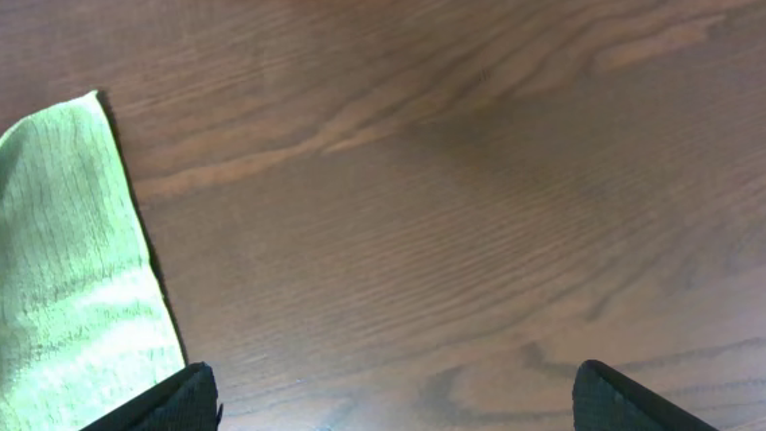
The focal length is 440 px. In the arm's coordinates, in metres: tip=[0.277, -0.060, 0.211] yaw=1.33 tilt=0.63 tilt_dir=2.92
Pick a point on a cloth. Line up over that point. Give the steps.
Cloth: pixel (72, 345)
Spot straight below the gripper: (393, 344)
Offset right in the picture ≈ -0.233 m
Offset up in the picture ≈ -0.003 m
Picture right, in the arm's axes = (cos(yaw), sin(yaw)) = (cos(1.33), sin(1.33)) = (0.238, 0.971)
Picture up, in the arm's axes = (-sin(yaw), cos(yaw)) = (-0.971, 0.238)
Move = offset right × picture right + offset up × picture up = -0.233 × (0.238, 0.971) + (-0.003) × (-0.971, 0.238) = (-0.053, -0.227) m
Target = tip + move = (0.277, -0.060) + (-0.053, -0.227) = (0.224, -0.287) m
Distance to move = √((-0.053)² + (-0.227)²) = 0.233 m
Lined up to begin with (within 0.02 m)? 0.233 ≥ 0.02, so no
